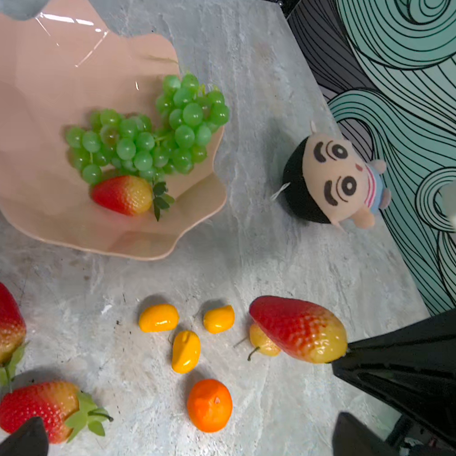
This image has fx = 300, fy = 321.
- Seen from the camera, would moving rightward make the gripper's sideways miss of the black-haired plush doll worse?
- No
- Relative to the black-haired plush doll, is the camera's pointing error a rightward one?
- No
